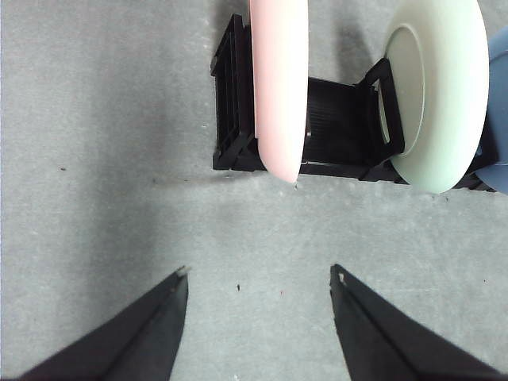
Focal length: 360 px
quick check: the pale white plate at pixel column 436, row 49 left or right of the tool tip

Right

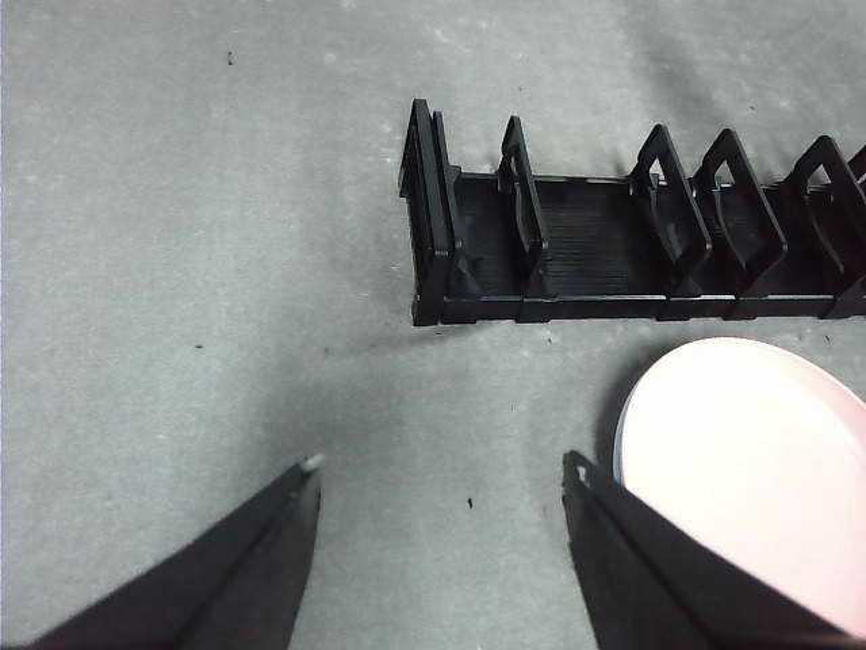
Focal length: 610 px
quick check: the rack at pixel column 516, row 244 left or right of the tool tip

Right

